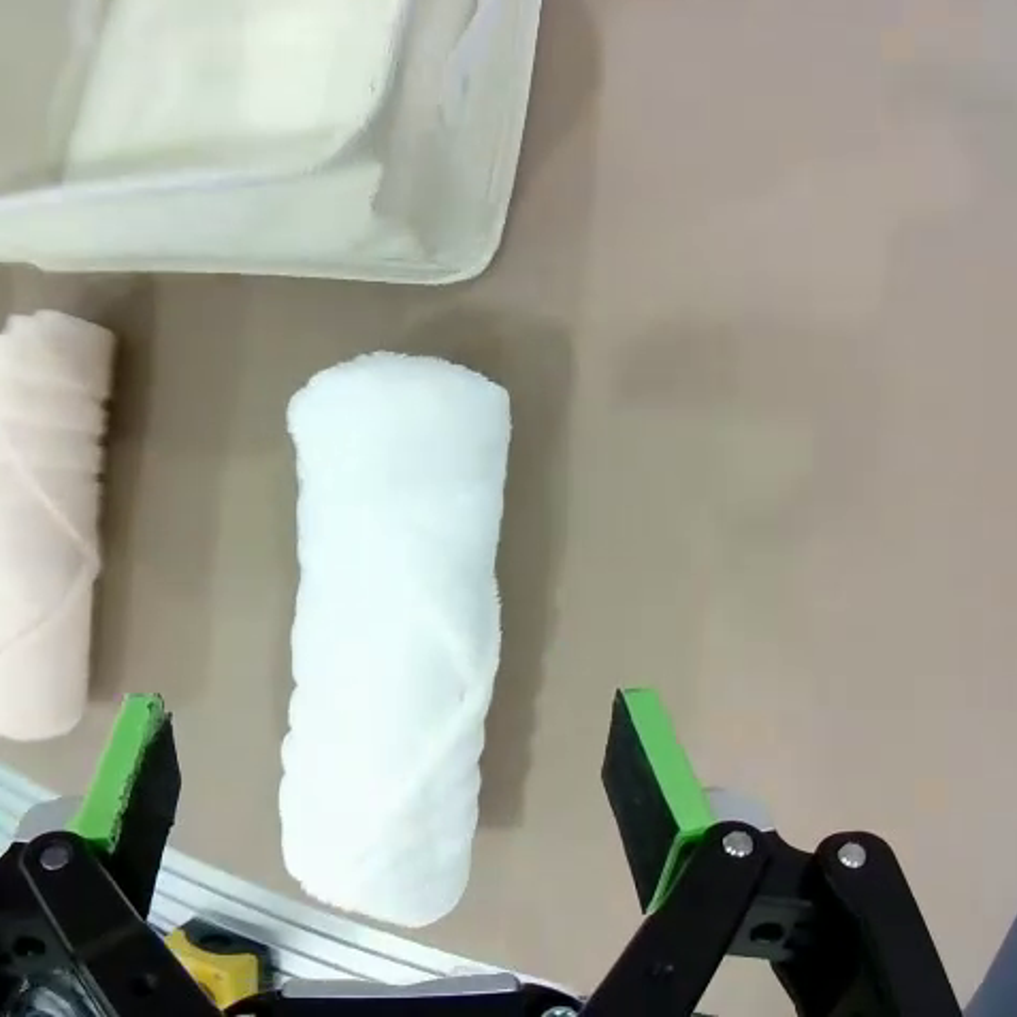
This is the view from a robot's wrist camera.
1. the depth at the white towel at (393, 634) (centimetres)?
Approx. 26 cm.
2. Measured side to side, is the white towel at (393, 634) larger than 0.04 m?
Yes.
